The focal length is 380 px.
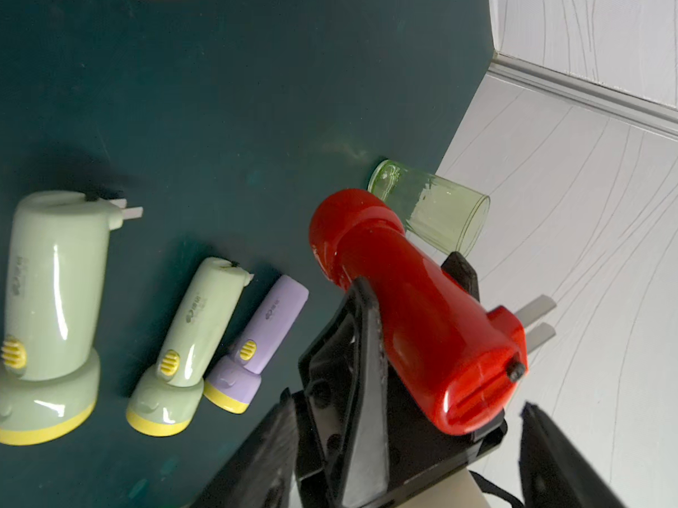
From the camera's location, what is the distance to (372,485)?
0.16 metres

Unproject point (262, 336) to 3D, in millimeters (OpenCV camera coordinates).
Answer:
(-67, 70, 385)

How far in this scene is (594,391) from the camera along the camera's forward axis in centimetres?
53.4

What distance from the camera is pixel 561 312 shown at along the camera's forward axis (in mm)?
567

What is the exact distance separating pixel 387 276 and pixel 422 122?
421 millimetres

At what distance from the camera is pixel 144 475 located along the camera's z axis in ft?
1.30

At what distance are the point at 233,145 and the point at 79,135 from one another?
9.0 centimetres

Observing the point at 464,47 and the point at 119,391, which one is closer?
the point at 119,391

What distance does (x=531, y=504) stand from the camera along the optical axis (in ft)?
0.28

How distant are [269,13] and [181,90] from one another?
0.08 meters

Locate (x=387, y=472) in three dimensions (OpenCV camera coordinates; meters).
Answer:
(0.021, 0.081, 0.158)

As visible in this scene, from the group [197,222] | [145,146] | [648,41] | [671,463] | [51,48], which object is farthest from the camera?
[671,463]

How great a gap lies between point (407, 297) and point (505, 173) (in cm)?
59.2

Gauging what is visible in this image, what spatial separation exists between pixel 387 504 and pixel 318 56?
0.942ft

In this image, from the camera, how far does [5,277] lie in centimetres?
22.9

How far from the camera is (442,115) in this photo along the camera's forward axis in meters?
0.55

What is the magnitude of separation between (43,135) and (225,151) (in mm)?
100

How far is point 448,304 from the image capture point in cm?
12.2

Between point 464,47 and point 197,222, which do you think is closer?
point 197,222

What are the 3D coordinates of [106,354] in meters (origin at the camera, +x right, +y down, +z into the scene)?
(-0.153, 0.061, 0.299)

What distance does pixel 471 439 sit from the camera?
0.16 m

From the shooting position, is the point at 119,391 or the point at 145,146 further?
the point at 119,391

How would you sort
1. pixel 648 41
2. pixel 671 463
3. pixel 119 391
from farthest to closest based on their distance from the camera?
pixel 671 463 > pixel 648 41 > pixel 119 391
